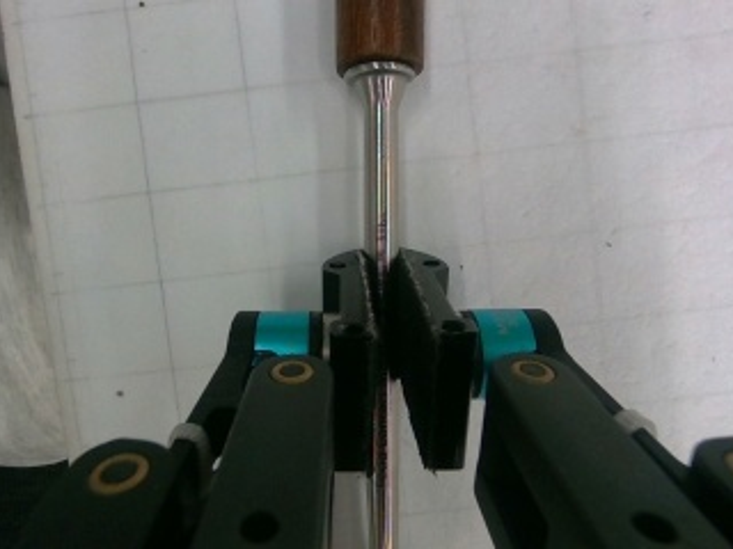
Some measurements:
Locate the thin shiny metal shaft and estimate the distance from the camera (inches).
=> [376, 149], 3.9 inches
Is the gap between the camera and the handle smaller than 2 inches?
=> no
